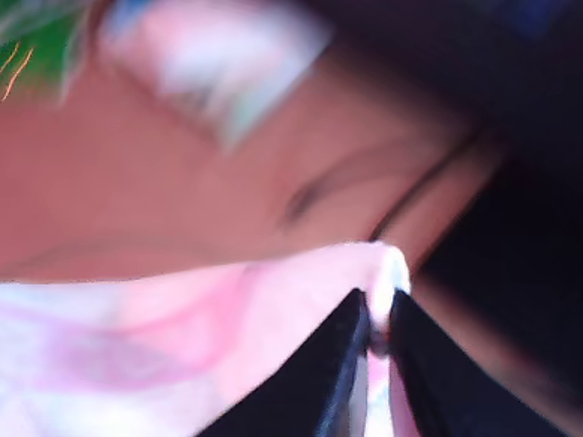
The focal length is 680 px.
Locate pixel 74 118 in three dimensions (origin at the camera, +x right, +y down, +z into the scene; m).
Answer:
(-0.161, -0.075, 0.524)

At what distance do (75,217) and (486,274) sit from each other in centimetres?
27.3

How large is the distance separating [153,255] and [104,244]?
0.034 m

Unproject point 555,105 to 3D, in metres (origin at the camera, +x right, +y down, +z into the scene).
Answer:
(0.114, -0.049, 0.281)

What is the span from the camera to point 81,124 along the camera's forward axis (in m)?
0.519

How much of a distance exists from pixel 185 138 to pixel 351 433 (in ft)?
1.376

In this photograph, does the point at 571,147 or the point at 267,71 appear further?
the point at 267,71

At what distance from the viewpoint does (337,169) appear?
479 millimetres

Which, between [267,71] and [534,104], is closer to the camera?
[534,104]

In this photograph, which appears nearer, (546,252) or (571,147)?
(571,147)

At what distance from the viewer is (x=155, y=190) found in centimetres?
48.2

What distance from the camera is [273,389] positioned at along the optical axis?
3.68 inches

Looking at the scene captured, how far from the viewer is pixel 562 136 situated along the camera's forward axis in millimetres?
292

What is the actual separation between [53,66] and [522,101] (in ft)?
1.270

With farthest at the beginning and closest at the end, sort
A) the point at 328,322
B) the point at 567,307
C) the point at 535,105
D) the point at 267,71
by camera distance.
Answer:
the point at 267,71, the point at 567,307, the point at 535,105, the point at 328,322

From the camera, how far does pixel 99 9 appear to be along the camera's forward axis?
52.8 cm

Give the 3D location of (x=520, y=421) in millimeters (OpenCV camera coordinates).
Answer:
(28, 25, 83)

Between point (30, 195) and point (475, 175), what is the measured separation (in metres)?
0.307

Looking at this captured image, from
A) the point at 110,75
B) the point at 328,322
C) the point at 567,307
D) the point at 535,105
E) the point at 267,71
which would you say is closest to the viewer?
the point at 328,322

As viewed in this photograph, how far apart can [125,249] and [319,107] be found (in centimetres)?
17.4

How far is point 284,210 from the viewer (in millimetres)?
463

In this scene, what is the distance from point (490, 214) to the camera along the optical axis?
1.431 feet

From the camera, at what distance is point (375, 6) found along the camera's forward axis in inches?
12.61
